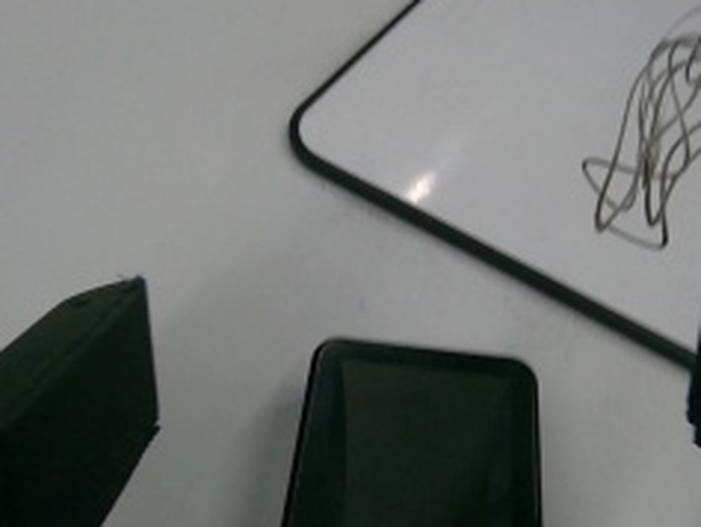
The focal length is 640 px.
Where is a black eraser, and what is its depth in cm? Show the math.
Pixel: (412, 484)
Endpoints: (291, 481), (539, 481)
Span in the image = 539 - 291 = 248 px
Real span ≈ 5.0 cm
Depth = focal length · real span / span in the image = 640 · 5.0 / 248 = 12.9 cm
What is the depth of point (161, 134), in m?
0.22
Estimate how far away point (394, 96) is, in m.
0.23
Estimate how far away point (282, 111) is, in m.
0.22
